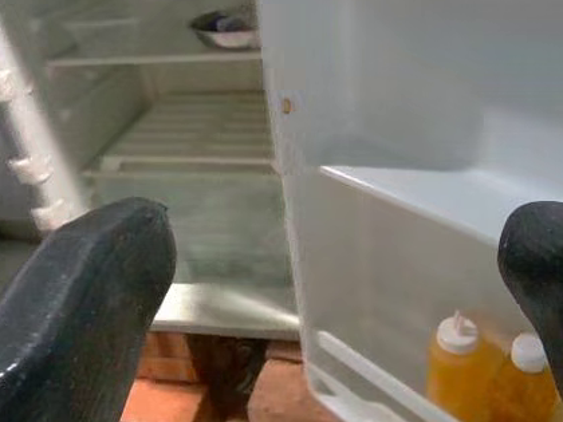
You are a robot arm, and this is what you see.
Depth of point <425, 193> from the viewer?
~17.4 inches
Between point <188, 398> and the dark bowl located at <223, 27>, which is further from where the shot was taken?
point <188, 398>
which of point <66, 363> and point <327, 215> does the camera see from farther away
point <327, 215>
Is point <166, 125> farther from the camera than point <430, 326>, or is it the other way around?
point <166, 125>
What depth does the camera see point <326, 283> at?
~23.6 inches
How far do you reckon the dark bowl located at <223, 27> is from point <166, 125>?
~9.7 inches
